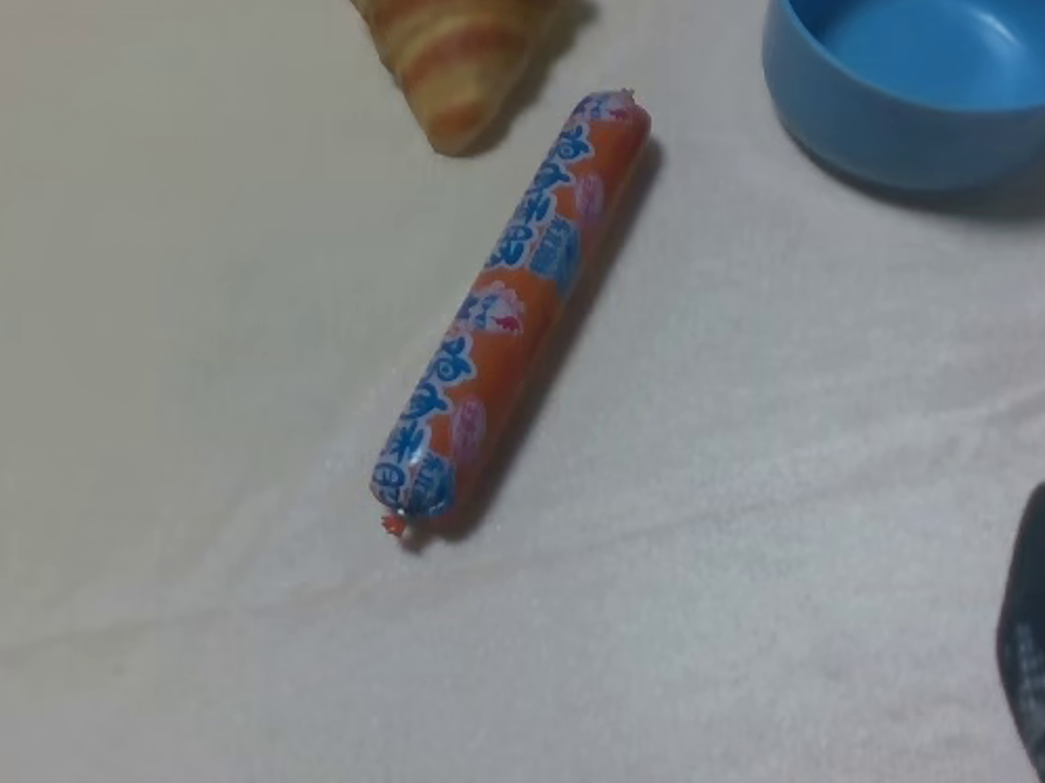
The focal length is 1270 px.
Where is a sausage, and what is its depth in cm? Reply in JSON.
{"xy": [445, 438], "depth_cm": 36.1}
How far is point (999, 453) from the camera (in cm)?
38.6
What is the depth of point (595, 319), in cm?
41.3
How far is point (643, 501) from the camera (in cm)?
38.0
